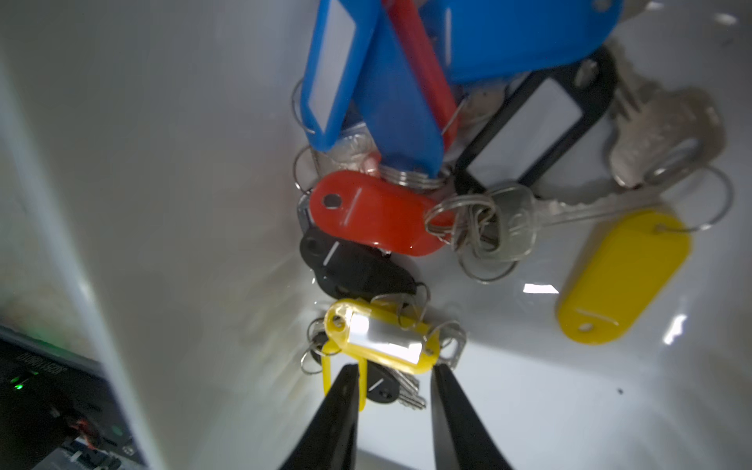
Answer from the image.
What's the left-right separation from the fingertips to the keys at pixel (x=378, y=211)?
left by 0.002 m
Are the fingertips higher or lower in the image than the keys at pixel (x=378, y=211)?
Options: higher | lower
lower
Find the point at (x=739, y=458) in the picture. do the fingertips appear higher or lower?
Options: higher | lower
higher
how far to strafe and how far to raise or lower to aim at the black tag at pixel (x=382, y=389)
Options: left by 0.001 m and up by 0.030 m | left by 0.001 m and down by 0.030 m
left by 0.001 m and down by 0.030 m
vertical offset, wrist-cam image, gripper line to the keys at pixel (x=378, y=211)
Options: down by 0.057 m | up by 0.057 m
up by 0.057 m
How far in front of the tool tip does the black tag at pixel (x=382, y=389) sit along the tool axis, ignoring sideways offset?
0.017 m
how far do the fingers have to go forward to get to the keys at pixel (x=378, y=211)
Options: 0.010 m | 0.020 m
0.010 m
